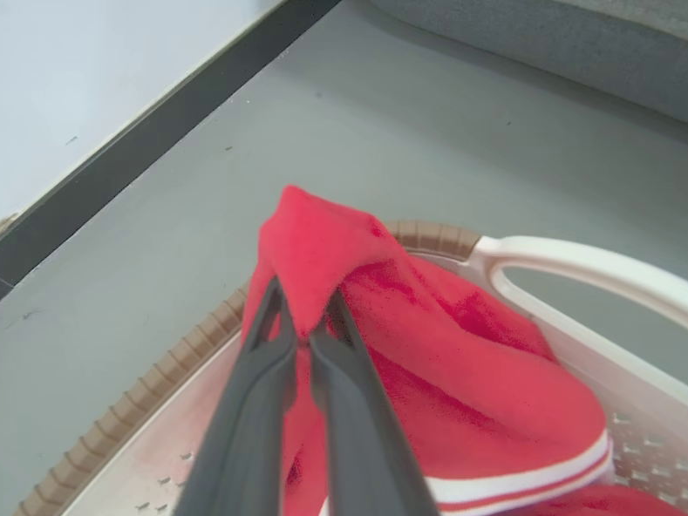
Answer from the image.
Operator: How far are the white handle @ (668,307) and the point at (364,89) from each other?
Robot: ~34.3 centimetres
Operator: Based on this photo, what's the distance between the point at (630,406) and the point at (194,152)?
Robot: ~36.5 centimetres
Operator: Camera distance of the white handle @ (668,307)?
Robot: ~12.0 centimetres
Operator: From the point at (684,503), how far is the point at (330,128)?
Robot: ~33.3 centimetres
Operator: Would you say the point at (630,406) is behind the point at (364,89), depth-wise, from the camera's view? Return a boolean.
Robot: False
